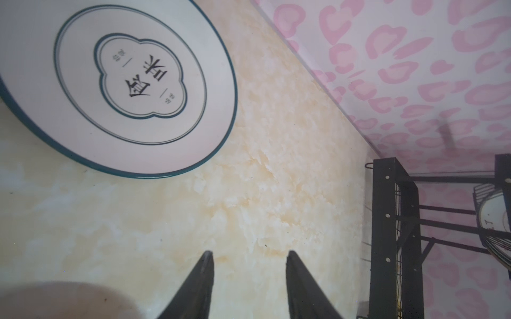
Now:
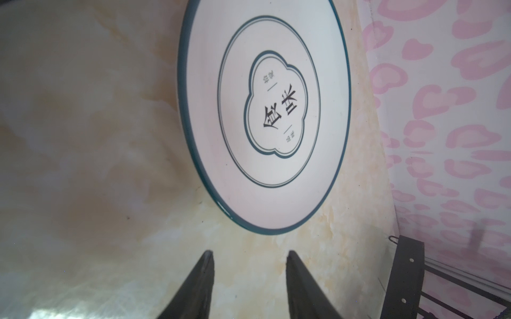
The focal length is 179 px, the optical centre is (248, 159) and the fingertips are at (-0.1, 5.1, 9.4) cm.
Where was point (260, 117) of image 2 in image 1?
[123, 90]
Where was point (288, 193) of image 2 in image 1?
[186, 144]
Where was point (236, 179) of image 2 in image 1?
[111, 144]
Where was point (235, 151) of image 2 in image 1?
[102, 122]
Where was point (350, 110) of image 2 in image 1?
[229, 58]
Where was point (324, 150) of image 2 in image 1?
[217, 100]
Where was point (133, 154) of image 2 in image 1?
out of view
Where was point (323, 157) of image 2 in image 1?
[217, 106]
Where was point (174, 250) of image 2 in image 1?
[71, 211]
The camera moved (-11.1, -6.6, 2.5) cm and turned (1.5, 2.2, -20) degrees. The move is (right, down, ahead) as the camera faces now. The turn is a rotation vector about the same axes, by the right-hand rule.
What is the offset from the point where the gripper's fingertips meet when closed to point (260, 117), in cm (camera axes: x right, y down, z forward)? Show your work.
In image 1: (123, 90)
Lens distortion: small
With the camera's turn undone = (123, 90) rotated by (-1.5, -2.2, 20) degrees = (145, 54)
Shift in x = 145 - 260 = -115 px
Pixels from centre = 145 - 248 = -103 px
Depth = (focal length × move right - pixels from centre × move ahead) / shift = (179 × (-11.1) - (-103) × 2.5) / (-115) = (-1986.9 - (-257.5)) / (-115) = -1729.4 / (-115) = 15.0 cm
Right of the camera ≈ 1.0 cm
Down from the camera ≈ -3.3 cm
Offset = (right, down, depth) - fingertips = (1.0, -3.3, 15.0) - (-0.1, 5.1, 9.4) = (1.1, -8.4, 5.6) cm
Would closing now pinch that exact spot? no
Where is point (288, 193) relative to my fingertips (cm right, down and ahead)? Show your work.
In image 1: (186, 144)
Lens distortion: small
With the camera's turn undone = (186, 144) rotated by (-1.5, -2.2, 20) degrees = (187, 127)
Shift in x = 187 - 288 = -101 px
Pixels from centre = 187 - 248 = -61 px
Depth = (focal length × move right - pixels from centre × move ahead) / shift = (179 × (-11.1) - (-61) × 2.5) / (-101) = (-1986.9 - (-152.5)) / (-101) = -1834.4 / (-101) = 18.2 cm
Right of the camera ≈ 4.1 cm
Down from the camera ≈ 3.2 cm
Offset = (right, down, depth) - fingertips = (4.1, 3.2, 18.2) - (-0.1, 5.1, 9.4) = (4.2, -1.9, 8.8) cm
Would closing now pinch that exact spot? no
